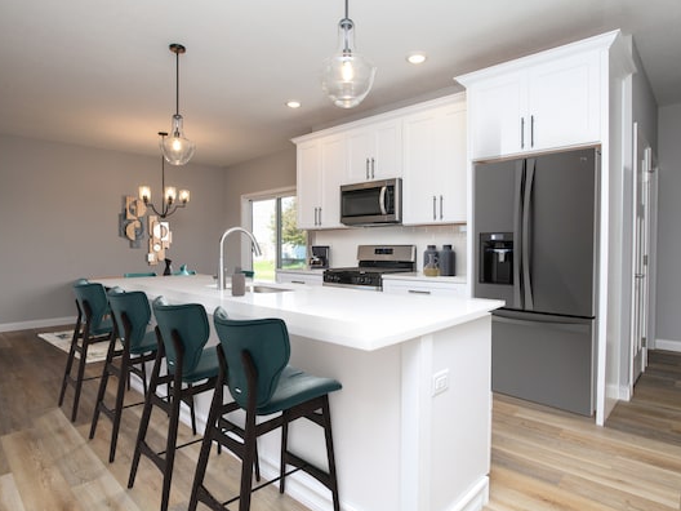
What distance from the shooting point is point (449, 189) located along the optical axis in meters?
3.77

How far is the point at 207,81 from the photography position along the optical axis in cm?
390

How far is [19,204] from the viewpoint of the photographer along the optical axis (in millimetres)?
5940

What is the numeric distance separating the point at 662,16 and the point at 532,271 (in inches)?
71.8

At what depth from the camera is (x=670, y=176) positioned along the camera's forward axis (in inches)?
172

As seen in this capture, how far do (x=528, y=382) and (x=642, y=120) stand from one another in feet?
8.01

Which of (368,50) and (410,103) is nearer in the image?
(368,50)

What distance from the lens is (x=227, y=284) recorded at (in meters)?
2.85

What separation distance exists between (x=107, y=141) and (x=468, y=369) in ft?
20.1

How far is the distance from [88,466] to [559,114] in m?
3.50

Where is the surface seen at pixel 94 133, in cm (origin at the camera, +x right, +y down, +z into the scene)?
(-320, -159, 568)

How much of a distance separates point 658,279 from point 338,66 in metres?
4.33

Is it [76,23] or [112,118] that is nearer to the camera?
[76,23]

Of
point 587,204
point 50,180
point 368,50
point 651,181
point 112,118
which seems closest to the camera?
point 587,204

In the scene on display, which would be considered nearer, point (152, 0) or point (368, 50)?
point (152, 0)

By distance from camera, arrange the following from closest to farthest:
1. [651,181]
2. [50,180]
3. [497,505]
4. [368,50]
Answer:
[497,505] → [368,50] → [651,181] → [50,180]

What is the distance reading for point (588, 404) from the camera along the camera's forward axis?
2.69 metres

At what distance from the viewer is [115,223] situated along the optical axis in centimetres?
671

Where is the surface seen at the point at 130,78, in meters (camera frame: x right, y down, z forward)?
(-1.83, -1.55, 3.81)

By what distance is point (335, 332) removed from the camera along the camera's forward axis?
4.51 ft

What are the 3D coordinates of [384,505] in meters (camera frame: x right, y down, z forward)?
(0.17, 0.94, 1.59)

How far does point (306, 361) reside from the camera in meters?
1.91

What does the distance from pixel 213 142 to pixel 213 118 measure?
1.18 meters
